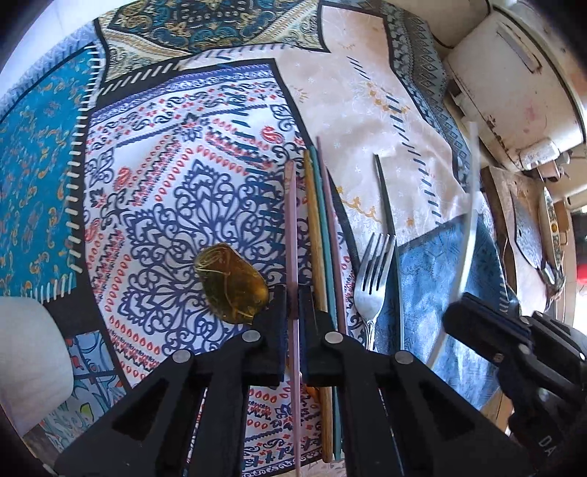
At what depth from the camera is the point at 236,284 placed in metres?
0.114

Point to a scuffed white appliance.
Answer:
[514,81]

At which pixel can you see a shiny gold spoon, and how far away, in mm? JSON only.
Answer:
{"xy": [231, 283], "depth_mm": 113}

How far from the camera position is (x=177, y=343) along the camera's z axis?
0.107m

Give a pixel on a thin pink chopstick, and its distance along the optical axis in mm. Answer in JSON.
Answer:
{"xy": [292, 228], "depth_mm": 128}

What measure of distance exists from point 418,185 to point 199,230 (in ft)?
0.575

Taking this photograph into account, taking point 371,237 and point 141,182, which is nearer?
point 141,182

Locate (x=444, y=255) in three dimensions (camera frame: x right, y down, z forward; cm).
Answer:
(13.4, 1.7, 16.8)

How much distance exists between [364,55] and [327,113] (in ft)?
0.458

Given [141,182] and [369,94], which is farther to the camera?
[369,94]

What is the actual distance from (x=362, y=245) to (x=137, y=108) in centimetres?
19.8

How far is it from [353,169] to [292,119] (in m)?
0.059

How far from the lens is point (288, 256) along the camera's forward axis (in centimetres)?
12.5

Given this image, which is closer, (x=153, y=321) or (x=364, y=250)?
(x=153, y=321)

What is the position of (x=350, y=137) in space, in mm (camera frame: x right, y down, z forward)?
(44, -78, 162)

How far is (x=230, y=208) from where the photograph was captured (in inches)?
5.07

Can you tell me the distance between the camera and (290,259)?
0.124 meters

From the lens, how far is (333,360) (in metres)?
0.070

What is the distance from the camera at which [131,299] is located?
104 mm

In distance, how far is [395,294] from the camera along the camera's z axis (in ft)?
0.487
